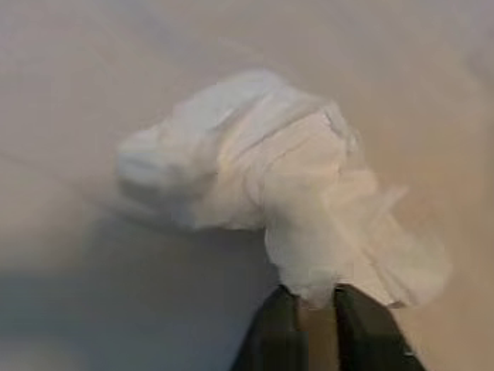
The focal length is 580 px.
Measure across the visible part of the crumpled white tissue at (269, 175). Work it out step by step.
Real span ≈ 6.1 cm
Edges: (163, 120), (450, 270)
Span in pixels = sqrt((450 - 163)^2 + (270 - 120)^2) = 324 px
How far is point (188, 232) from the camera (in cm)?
10.7
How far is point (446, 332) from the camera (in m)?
0.107
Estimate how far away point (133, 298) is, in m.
0.102
